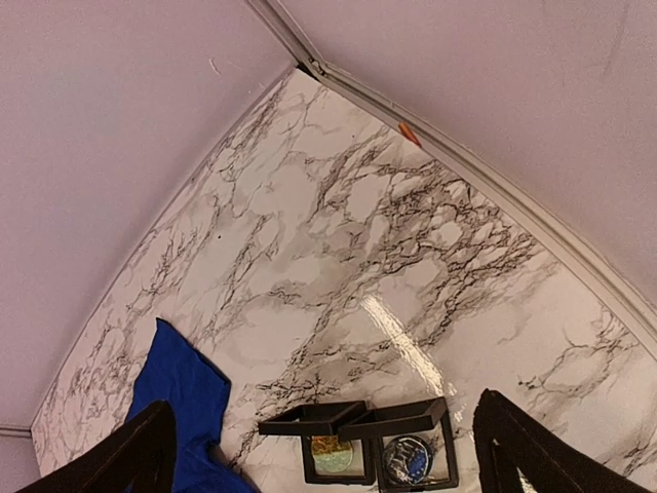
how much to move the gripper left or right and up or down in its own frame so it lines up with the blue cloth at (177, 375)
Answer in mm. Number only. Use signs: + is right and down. -186, 248
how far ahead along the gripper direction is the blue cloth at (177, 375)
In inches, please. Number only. 9.4
